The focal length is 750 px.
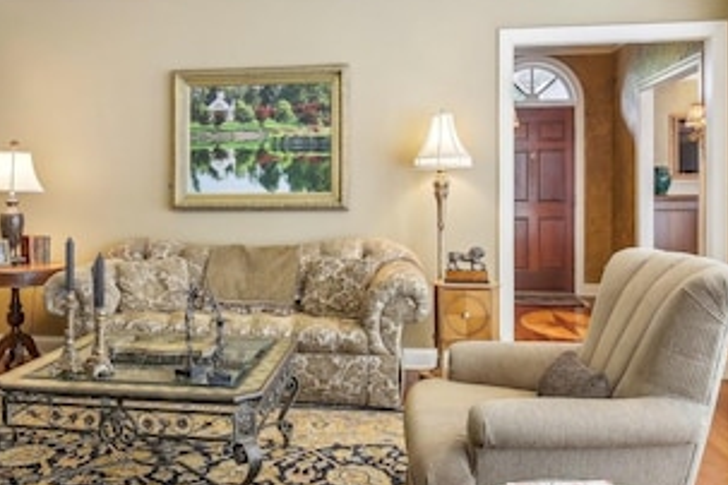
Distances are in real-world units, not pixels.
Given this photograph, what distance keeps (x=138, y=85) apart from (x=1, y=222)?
4.35ft

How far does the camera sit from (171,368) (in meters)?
3.07

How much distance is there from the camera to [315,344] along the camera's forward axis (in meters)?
4.18

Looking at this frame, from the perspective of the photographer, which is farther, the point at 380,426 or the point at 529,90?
the point at 529,90

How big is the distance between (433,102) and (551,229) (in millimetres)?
4235

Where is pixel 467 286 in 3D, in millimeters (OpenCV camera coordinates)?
(594, 249, 4689)

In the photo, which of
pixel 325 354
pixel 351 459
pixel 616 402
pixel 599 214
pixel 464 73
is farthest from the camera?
pixel 599 214

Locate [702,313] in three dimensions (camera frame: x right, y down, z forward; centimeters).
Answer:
(93, 19, 229)

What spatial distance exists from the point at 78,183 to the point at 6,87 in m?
0.90

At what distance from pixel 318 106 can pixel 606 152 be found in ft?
15.3

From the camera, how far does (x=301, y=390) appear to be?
423 centimetres

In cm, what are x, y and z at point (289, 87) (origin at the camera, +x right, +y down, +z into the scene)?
(-52, -106, 504)

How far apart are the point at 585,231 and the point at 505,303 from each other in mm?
3979

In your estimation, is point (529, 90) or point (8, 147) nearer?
point (8, 147)

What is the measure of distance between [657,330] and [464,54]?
3027 mm

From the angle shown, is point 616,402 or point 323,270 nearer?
point 616,402

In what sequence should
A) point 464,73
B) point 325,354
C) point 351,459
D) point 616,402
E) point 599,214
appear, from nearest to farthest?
point 616,402, point 351,459, point 325,354, point 464,73, point 599,214

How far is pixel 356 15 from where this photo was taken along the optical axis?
4.98 metres

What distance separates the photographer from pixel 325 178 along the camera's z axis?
5.09 metres

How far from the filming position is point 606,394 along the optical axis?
2.52 meters

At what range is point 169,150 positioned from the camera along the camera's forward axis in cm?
511

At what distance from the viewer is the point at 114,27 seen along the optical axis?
199 inches

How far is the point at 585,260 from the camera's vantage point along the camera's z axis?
28.8 ft
